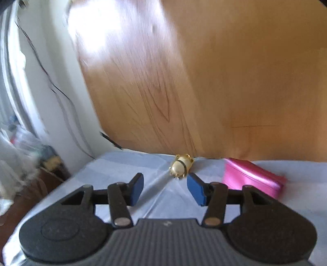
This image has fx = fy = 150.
- the trinket at 181,166 grasp width: 0.04 m
- the trinket at 181,166 size along longest axis: 0.05 m
- d(the case at 251,178, the trinket at 181,166): 0.14 m
